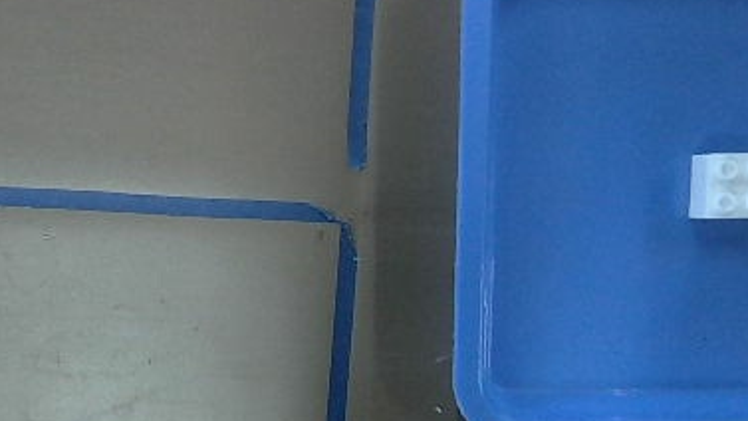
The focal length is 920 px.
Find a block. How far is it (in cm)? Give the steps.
Pixel: (729, 181)
Endpoints: (731, 153), (731, 217)
Apparent size = 217 − 153 = 64 px
Actual size ≈ 3.1 cm
Depth = focal length × actual size ÷ apparent size = 920 × 3.1 ÷ 64 = 44.6 cm
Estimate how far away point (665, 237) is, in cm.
47.6
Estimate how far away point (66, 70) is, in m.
0.470
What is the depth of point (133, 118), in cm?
47.3
